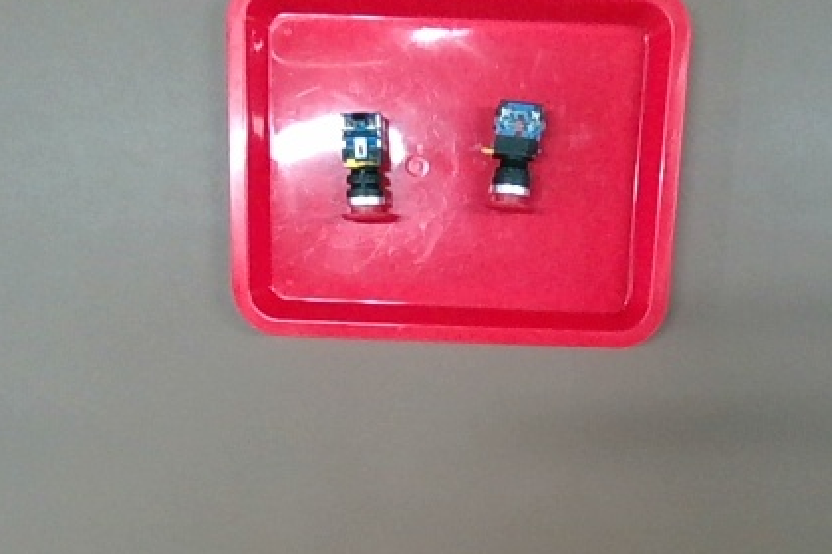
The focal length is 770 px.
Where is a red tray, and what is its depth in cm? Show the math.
Pixel: (423, 50)
Opposite edges: (230, 148), (678, 165)
Span in pixels = sqrt((678 - 230)**2 + (165 - 148)**2) = 448 px
True span ~ 33.2 cm
Distance = focal length * true span / span in pixels = 770 * 33.2 / 448 = 57.1 cm
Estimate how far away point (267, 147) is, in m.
0.589
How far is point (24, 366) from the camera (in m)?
0.631
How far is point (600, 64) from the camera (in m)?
0.580
